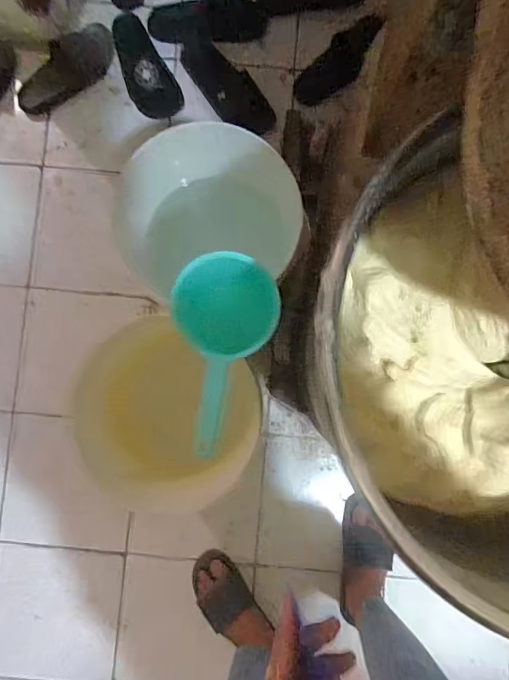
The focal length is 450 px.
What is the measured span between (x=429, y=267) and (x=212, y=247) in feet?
1.252

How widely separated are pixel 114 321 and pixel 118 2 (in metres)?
0.729

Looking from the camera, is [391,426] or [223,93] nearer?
[391,426]

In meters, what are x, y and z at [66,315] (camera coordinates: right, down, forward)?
(-0.441, -0.057, 1.051)

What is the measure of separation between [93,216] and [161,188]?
0.394 meters

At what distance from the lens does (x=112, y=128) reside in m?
1.042

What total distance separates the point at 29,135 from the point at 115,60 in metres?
0.267

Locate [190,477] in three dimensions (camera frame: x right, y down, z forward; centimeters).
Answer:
(-14.6, 31.1, 101.8)

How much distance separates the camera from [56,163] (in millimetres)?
1037

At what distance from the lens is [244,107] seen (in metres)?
1.070

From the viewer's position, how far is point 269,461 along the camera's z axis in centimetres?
104.6

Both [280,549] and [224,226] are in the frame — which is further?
[280,549]

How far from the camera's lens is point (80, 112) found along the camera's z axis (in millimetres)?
1032

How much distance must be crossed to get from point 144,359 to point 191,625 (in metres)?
0.652

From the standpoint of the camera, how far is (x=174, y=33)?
1.055 meters

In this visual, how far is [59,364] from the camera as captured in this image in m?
1.047

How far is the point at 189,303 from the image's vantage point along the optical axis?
57.2cm

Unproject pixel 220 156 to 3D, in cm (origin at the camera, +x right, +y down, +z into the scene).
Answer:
(-5.5, -29.8, 72.9)

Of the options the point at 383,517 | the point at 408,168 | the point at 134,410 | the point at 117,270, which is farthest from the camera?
the point at 117,270

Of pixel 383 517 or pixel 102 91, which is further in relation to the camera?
pixel 102 91

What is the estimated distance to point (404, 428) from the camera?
0.550 meters

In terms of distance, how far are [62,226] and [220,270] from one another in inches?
25.18

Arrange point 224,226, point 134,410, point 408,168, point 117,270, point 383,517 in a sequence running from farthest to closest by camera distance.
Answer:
point 117,270 → point 134,410 → point 224,226 → point 408,168 → point 383,517
